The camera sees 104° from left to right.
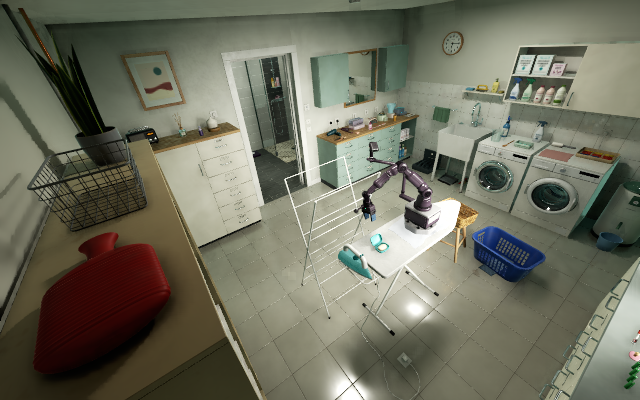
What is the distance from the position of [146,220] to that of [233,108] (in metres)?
2.837

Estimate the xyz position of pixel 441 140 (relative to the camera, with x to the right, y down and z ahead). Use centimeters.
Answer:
(182.8, -89.5, 381.2)

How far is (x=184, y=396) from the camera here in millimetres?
416

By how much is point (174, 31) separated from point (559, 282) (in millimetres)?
4582

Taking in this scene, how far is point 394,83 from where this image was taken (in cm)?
439.9

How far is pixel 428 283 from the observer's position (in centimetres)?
258.5

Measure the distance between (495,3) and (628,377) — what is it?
3937mm

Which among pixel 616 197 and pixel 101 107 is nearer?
pixel 101 107

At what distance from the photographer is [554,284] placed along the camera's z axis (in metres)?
2.461

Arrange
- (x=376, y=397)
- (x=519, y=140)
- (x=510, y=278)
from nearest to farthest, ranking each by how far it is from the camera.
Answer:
(x=376, y=397)
(x=510, y=278)
(x=519, y=140)

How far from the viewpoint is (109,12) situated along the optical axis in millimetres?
1811

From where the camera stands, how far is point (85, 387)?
370 millimetres

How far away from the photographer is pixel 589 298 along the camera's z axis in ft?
7.588

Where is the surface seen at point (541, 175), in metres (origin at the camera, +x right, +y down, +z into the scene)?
(2.555, -0.283, 2.922)

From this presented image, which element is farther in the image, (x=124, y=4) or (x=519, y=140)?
(x=519, y=140)

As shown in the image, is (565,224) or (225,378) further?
(565,224)

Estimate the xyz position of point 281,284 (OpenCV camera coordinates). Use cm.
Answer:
(-41.4, 90.8, 272.2)

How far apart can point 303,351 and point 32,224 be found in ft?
6.435

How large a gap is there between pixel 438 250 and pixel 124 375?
3085 millimetres

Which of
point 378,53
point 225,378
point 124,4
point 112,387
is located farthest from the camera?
point 378,53

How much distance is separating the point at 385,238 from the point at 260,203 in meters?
2.555

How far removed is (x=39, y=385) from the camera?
14.85 inches

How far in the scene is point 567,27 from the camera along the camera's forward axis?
108.59 inches
